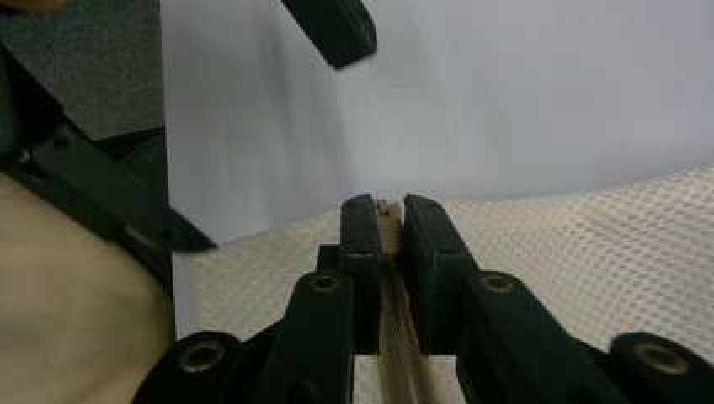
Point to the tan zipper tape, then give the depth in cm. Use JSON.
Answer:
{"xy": [401, 337], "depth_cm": 9.5}

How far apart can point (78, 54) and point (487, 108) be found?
1.113 m

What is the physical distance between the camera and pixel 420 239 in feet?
0.260

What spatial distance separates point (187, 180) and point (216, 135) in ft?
0.082

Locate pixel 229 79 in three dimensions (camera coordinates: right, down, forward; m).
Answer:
(-0.062, -0.060, 0.179)

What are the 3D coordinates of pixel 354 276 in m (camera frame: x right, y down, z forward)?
(0.000, 0.015, 0.074)

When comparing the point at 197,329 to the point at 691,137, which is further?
the point at 691,137

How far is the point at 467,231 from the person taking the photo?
15.8 cm

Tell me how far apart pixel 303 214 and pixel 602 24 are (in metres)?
0.184

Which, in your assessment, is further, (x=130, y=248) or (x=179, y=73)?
(x=130, y=248)

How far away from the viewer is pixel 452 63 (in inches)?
7.21

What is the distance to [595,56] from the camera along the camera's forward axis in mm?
186

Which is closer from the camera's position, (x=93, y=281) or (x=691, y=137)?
(x=691, y=137)

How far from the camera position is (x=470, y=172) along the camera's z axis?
0.551 feet

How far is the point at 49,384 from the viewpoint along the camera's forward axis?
169mm

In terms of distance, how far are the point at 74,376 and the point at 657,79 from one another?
0.322 meters

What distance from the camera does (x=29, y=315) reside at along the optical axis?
18.1 centimetres

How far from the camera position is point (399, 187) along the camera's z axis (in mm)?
166
